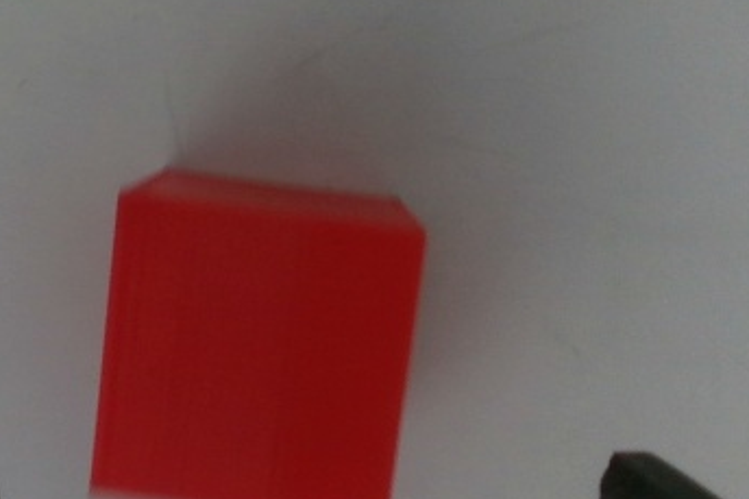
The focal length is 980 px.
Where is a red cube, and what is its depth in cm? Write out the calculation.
Location: (260, 351)
Edge pixels: (104, 327), (408, 370)
Size in the image = sqrt((408 - 104)^2 + (370 - 327)^2) = 307 px
Real size ≈ 5.1 cm
Distance from the camera = focal length * real size / size in the image = 980 * 5.1 / 307 = 16.3 cm
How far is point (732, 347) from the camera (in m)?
0.206
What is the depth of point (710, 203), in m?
0.202
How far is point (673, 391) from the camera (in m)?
0.208
